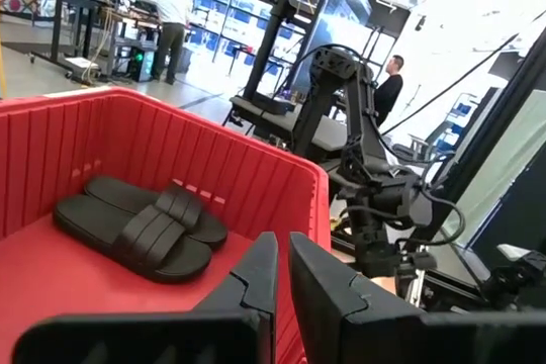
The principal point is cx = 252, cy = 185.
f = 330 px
Q: With the camera at the origin and axes x right, y down, z forward, what are the coordinates of the black slide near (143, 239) in m?
A: (-0.167, 0.082, 0.500)
